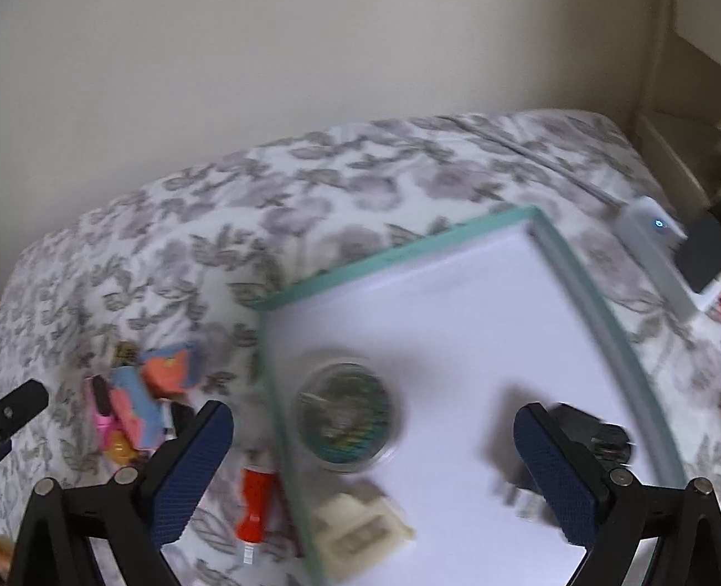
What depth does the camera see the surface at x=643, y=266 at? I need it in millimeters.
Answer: 217 mm.
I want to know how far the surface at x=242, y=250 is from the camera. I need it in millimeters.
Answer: 316 mm.
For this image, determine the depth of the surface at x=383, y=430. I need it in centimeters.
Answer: 17.7 cm.
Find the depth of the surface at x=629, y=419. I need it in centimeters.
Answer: 16.5 cm.
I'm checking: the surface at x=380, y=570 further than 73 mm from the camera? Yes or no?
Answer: Yes.
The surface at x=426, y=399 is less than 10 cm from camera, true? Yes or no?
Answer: No.
